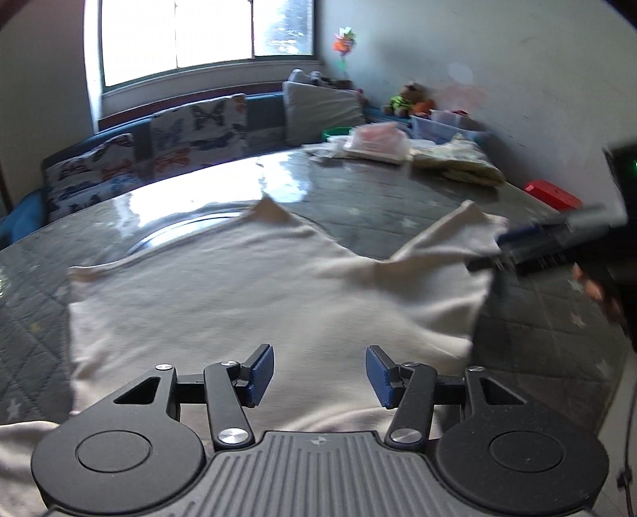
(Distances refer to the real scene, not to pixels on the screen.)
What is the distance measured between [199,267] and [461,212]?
1.066 ft

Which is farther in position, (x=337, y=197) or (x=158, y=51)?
(x=158, y=51)

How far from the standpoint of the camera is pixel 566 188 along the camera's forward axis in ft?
3.629

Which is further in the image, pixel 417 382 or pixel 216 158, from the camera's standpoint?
pixel 216 158

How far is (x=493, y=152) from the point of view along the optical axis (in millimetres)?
1428

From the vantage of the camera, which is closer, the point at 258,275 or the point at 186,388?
the point at 186,388

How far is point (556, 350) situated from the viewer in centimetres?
19.5

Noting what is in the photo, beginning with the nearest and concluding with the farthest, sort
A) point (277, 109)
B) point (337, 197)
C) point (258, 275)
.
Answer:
point (258, 275) → point (337, 197) → point (277, 109)

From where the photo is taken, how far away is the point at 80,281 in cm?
25.0

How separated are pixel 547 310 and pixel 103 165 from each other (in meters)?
1.905

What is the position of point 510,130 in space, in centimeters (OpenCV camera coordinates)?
(108.2, -85.2, 127.2)

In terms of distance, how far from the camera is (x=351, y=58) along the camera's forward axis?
6.687ft

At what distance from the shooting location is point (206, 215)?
378 mm

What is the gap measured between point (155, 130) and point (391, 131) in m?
1.519

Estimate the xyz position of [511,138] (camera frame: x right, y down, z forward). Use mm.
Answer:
(1090, -806, 1284)

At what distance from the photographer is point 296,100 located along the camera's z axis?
1.729 m

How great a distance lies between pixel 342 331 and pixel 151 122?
1803mm

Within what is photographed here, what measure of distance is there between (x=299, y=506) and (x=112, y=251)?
0.392 m

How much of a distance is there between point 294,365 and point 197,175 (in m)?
0.468

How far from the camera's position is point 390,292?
0.241 m

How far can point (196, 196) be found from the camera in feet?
1.419

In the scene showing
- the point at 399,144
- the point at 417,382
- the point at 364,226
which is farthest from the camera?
the point at 399,144

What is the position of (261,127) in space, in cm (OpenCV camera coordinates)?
(-39.1, -101.2, 176.3)
